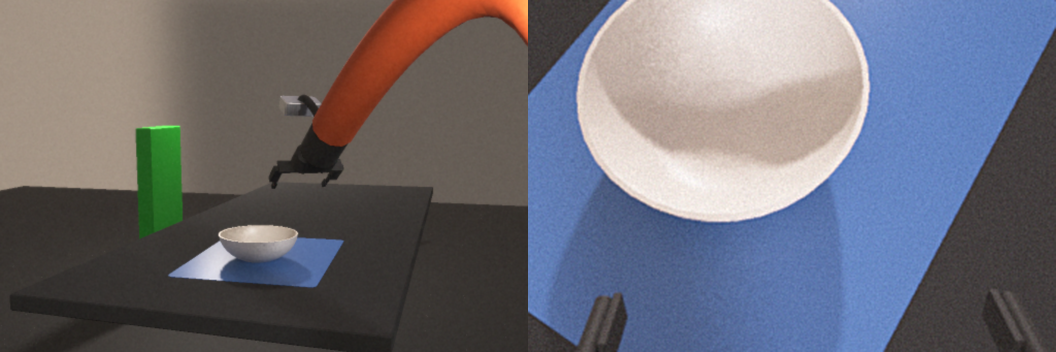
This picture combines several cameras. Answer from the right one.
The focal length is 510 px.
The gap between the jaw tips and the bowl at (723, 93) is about 23.2 cm.
